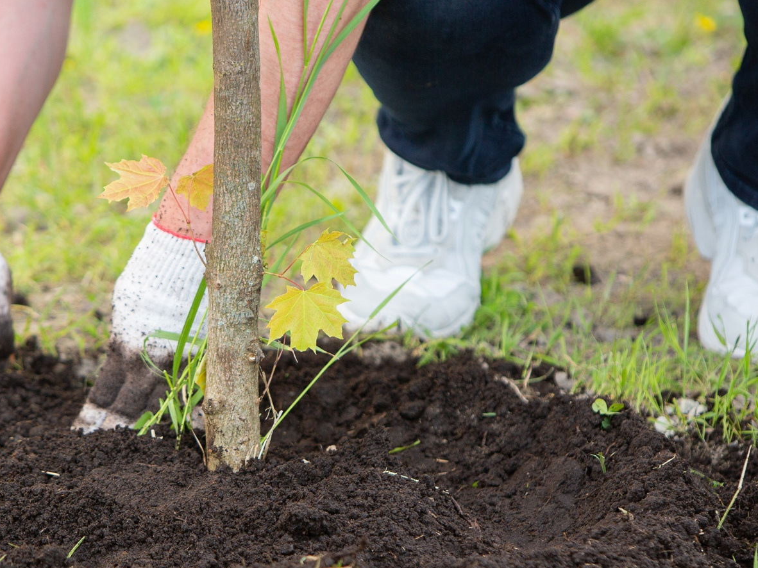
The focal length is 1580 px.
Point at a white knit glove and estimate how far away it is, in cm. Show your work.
Location: (136, 328)
Edge pixels: (106, 429), (177, 237)
Span in pixels = √((177 − 106)² + (429 − 237)²) = 205 px
Real span ≈ 14.5 cm
Distance from the camera = focal length × real span / span in pixels = 1580 × 14.5 / 205 = 111.8 cm
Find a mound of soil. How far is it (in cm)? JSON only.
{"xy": [279, 534], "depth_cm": 102.6}
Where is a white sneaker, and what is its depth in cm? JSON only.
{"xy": [757, 270], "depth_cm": 132.6}
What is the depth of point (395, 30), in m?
1.215
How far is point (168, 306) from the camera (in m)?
1.109
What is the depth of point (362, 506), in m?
1.044
